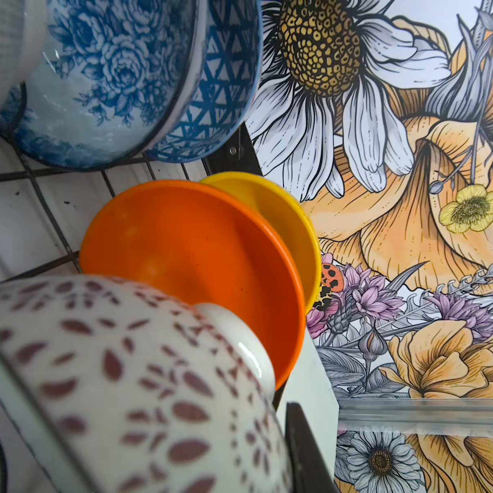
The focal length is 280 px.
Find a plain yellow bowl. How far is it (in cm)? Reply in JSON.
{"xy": [251, 189], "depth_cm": 17.0}
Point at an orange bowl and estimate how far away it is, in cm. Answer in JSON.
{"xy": [174, 235], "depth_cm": 13.9}
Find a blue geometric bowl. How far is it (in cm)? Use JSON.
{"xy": [221, 101], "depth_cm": 15.7}
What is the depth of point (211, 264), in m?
0.149
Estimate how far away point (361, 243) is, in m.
0.397
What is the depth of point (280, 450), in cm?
6.5
